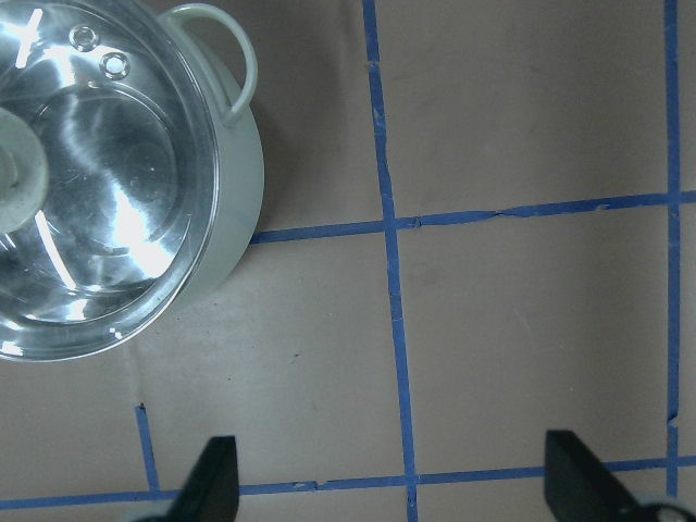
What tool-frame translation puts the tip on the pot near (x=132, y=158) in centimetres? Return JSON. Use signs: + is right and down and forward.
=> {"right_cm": -18.1, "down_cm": -11.1, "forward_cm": 24.2}
